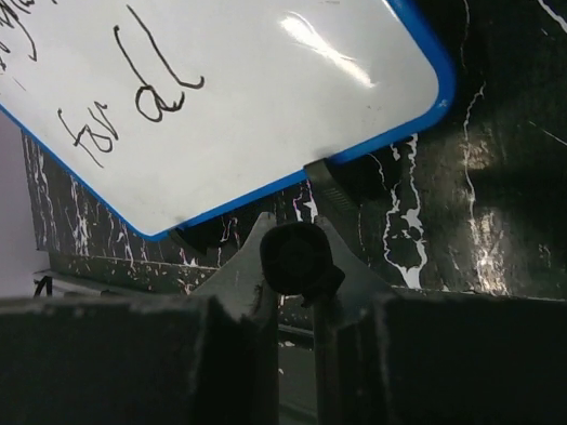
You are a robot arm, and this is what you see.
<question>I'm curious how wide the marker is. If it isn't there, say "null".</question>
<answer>1.6 centimeters.</answer>
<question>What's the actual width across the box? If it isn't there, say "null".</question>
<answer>null</answer>
